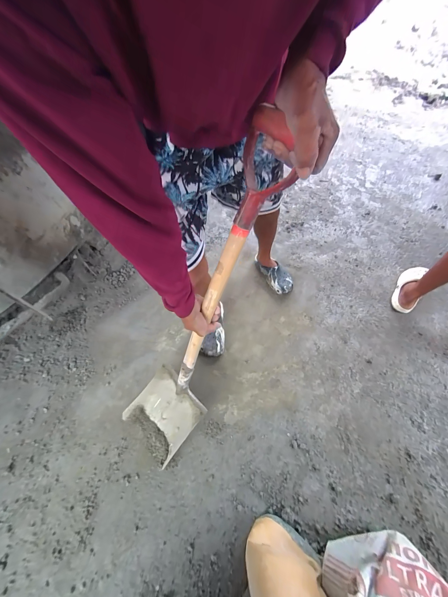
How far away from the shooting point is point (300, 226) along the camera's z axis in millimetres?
1369

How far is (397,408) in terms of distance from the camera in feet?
2.921

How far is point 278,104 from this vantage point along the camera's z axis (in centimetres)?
30.5

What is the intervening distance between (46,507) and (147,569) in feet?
1.272

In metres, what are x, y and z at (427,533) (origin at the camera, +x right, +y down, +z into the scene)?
(0.638, 0.734, 0.726)

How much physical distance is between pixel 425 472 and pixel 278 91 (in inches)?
46.12

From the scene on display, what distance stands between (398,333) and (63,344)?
58.47 inches

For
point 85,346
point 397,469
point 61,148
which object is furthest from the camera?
point 85,346

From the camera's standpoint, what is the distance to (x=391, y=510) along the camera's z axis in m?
0.761

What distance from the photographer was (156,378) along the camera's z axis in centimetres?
85.6

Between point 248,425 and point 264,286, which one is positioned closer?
point 248,425

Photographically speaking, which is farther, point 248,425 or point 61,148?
point 248,425

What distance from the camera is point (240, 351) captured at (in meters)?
0.972

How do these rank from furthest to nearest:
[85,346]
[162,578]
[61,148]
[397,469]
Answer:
[85,346] → [397,469] → [162,578] → [61,148]

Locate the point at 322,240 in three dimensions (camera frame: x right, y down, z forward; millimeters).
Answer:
(559, -328, 1314)

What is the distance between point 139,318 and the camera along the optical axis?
109.2cm

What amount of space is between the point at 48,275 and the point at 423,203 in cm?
195.0

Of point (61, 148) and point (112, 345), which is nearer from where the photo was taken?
point (61, 148)

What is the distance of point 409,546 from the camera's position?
2.093 feet

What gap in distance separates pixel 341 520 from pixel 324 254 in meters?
1.090

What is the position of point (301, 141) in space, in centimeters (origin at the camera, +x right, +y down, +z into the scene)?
(9.6, -19.5, 28.8)

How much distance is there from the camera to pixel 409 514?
0.751 meters

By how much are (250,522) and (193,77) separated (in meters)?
1.074
